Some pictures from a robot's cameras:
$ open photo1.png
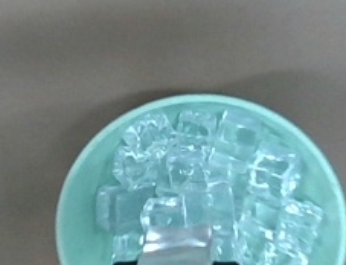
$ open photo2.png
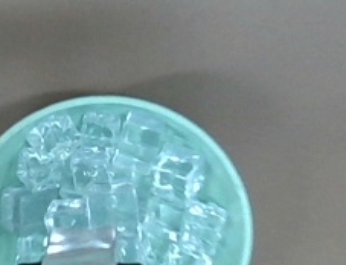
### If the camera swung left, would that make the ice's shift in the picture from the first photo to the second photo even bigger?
no

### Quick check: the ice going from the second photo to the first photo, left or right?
right

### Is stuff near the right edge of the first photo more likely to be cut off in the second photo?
no

